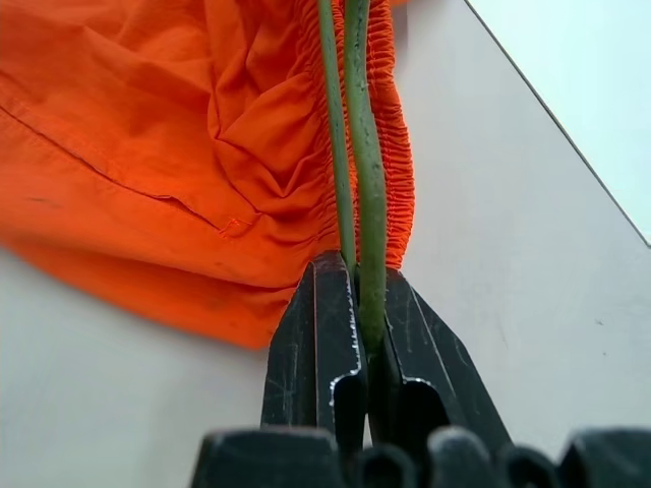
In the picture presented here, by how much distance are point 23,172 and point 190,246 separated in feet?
0.23

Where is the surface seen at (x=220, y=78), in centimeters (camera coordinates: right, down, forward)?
(-3.7, -6.1, 14.9)

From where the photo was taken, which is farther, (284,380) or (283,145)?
(283,145)

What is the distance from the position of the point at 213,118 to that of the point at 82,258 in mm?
66

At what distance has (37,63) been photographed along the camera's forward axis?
15.3 centimetres

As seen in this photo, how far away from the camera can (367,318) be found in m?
0.07

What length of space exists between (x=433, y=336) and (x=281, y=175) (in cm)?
7.9

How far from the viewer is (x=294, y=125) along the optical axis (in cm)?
12.2

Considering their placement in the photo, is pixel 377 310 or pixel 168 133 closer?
pixel 377 310

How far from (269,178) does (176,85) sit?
0.06 meters

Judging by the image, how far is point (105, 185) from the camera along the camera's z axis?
5.48 inches

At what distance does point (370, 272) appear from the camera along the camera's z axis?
0.07m

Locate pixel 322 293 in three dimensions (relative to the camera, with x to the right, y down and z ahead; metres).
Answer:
(0.000, 0.009, 0.070)

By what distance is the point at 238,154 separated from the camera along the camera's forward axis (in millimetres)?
135

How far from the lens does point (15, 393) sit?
5.14 inches

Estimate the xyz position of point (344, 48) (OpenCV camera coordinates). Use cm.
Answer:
(0.4, -3.6, 7.4)

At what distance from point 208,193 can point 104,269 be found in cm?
4.2

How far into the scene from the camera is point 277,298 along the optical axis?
0.12m

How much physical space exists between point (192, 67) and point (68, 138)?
5.3cm

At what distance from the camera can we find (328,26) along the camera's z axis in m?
0.10

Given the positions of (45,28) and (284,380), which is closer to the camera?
(284,380)
